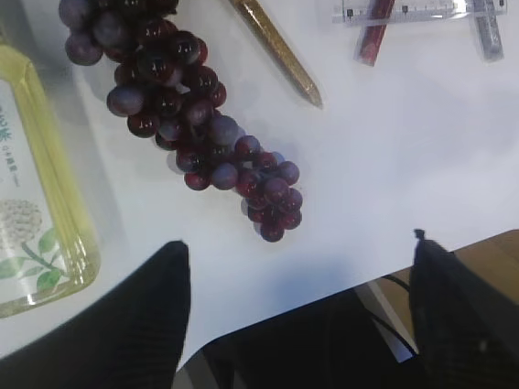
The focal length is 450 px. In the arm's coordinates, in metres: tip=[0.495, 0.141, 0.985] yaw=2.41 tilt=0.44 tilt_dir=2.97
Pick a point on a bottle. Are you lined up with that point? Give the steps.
Bottle: at (49, 255)
Spot straight below the gripper: (193, 168)
Gap right in the image ~ -0.079 m
Gap up in the image ~ -0.040 m
Image right, in the arm's axes = (cos(yaw), sin(yaw)) = (cos(2.41), sin(2.41)) = (-0.744, 0.668)
Image up, in the arm's axes = (-sin(yaw), cos(yaw)) = (-0.668, -0.744)
Move = gap right * image right + gap up * image up = -0.079 * (-0.744, 0.668) + (-0.040) * (-0.668, -0.744) = (0.085, -0.023) m
Target = tip + move = (0.495, 0.141) + (0.085, -0.023) = (0.580, 0.118) m
Distance to move = sqrt(0.085**2 + (-0.023)**2) = 0.088 m
Lined up (within 0.02 m)? 0.088 >= 0.02, so no
